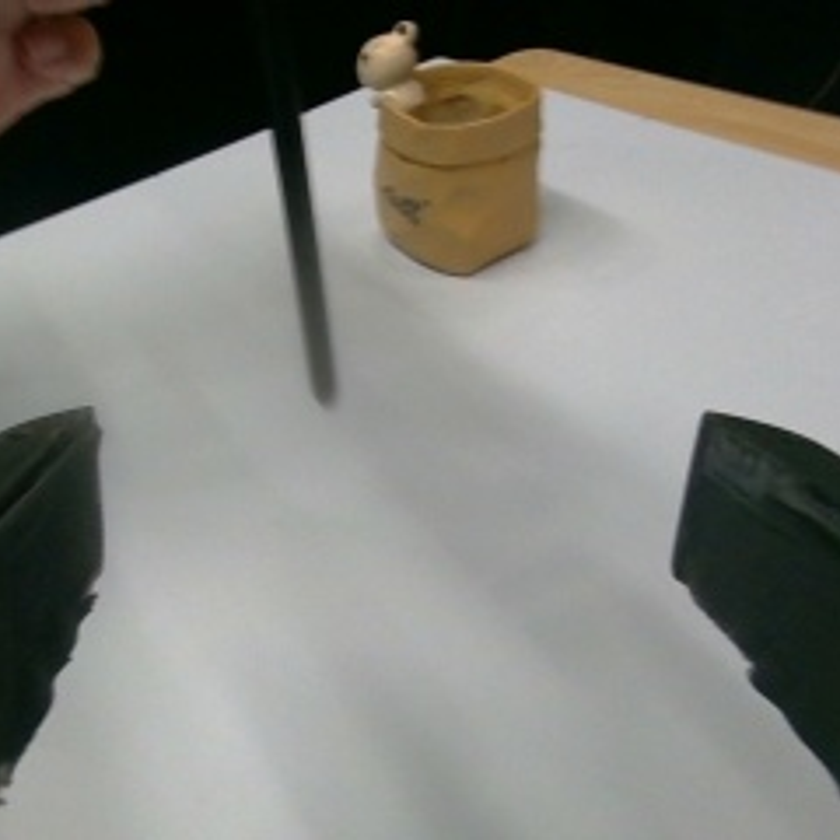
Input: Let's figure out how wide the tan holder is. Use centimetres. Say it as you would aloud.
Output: seven centimetres
